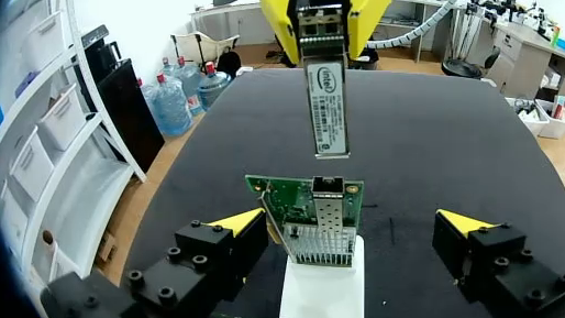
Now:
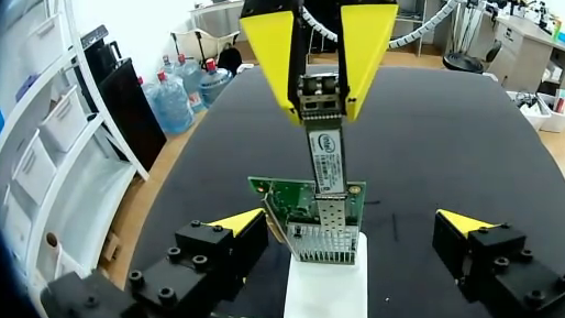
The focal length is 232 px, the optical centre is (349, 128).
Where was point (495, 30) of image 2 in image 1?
[493, 36]
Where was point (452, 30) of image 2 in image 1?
[451, 36]
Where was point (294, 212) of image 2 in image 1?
[290, 212]
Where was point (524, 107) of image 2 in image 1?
[523, 113]
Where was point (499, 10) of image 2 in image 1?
[498, 17]
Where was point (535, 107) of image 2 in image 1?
[534, 113]
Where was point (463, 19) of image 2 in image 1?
[462, 26]
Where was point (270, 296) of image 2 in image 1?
[266, 297]
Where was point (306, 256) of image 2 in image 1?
[302, 258]
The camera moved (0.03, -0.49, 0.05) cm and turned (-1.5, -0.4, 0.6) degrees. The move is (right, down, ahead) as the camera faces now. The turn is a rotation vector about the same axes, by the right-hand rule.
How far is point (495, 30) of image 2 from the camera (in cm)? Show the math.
Match in image 1: (493, 36)
Lens distortion: too large to triangulate
Estimated depth ~ 159.4 cm
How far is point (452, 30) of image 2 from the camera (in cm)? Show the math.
Match in image 1: (451, 36)
Lens distortion: too large to triangulate
Estimated depth ~ 222.7 cm
